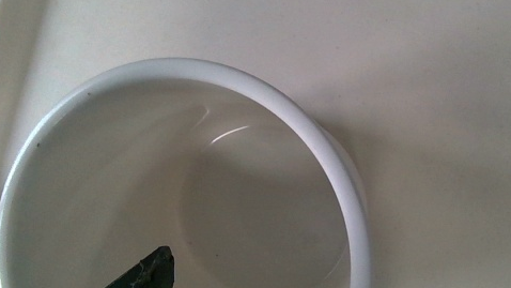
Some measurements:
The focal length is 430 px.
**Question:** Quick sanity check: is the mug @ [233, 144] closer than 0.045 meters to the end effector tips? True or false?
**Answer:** False

